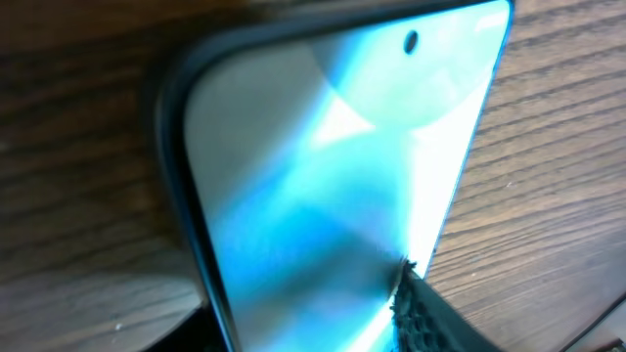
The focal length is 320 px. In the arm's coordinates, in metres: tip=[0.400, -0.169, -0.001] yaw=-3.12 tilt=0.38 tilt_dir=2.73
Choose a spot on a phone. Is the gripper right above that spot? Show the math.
Phone: at (316, 108)
Where the gripper would land: (310, 289)
Offset right in the picture ≈ 0.000 m
Offset up in the picture ≈ 0.058 m
Picture right, in the arm's axes = (cos(yaw), sin(yaw)) = (cos(-3.12), sin(-3.12)) = (-1.000, -0.022)
Picture up, in the arm's axes = (-sin(yaw), cos(yaw)) = (0.022, -1.000)
Move = offset right × picture right + offset up × picture up = 0.000 × (-1.000, -0.022) + 0.058 × (0.022, -1.000) = (0.001, -0.058) m
Target = tip + move = (0.400, -0.169) + (0.001, -0.058) = (0.401, -0.227) m
Distance to move = √(0.001² + (-0.058)²) = 0.058 m
Lined up (within 0.02 m)? 0.058 ≥ 0.02, so no
